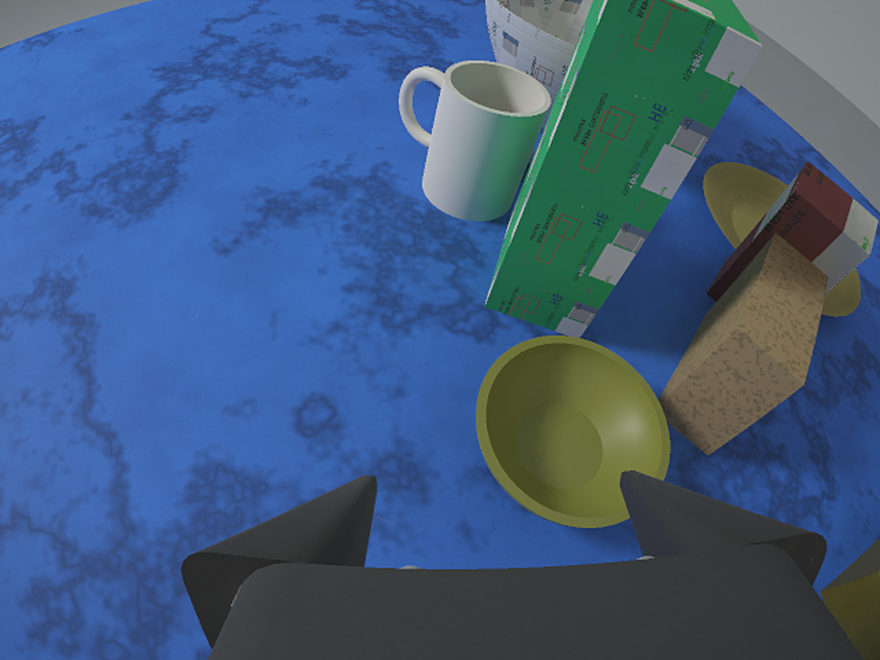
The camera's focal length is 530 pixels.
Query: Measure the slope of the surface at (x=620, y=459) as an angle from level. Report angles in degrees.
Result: 39 deg.
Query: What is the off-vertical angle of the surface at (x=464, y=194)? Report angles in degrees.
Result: 1 deg.
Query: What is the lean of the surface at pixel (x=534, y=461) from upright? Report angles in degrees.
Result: 90 deg.
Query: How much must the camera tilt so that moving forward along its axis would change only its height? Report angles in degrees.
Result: 36 deg.
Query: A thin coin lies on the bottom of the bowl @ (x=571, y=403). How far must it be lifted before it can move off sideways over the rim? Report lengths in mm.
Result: 26 mm.
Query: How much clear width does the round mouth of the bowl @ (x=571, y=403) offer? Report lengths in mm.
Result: 97 mm.
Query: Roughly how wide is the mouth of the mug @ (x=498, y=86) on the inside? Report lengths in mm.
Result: 64 mm.
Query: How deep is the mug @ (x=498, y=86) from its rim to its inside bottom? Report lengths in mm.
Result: 89 mm.
